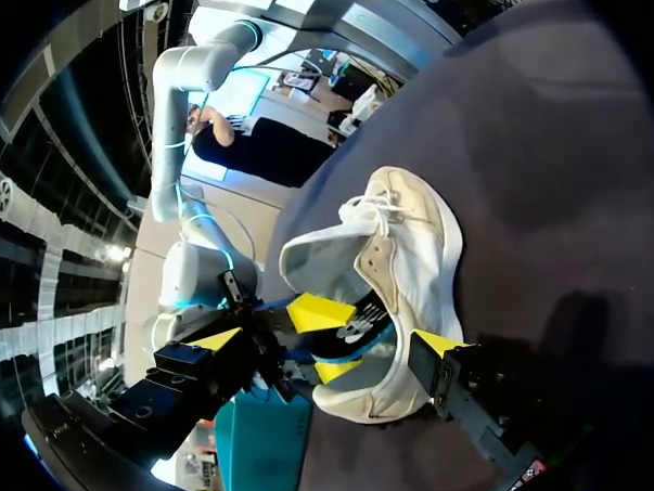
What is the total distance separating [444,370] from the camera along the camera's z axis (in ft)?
0.212

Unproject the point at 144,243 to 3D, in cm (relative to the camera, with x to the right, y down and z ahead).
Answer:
(-174.2, -2.4, 168.6)

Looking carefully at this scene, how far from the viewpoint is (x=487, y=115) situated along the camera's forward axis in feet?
0.641

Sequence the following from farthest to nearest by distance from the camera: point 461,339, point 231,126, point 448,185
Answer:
point 231,126
point 448,185
point 461,339

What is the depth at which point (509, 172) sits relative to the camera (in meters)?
0.166

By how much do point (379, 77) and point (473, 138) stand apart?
101.88 inches

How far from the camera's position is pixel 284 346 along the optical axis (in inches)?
6.95

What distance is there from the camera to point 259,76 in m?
1.588

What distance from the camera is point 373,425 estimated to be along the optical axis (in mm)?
213

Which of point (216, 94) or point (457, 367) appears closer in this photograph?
point (457, 367)

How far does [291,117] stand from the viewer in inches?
94.27

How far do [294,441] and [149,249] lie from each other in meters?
2.192

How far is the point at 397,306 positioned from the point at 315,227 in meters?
0.460

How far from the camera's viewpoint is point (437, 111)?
0.926 feet

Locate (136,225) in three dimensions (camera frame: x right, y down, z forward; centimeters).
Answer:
(-597.0, -62.4, 532.1)

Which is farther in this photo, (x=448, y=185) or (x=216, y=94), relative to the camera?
(x=216, y=94)

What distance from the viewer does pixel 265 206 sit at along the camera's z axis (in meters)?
2.227

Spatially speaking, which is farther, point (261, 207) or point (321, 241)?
point (261, 207)

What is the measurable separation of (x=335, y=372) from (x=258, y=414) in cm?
26.7

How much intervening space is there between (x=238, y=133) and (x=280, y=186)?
1.207 metres

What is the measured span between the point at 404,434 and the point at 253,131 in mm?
1365

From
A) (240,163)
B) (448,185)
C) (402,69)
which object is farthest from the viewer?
(240,163)

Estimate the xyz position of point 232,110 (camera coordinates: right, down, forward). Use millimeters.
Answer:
(-802, -1153, 1585)
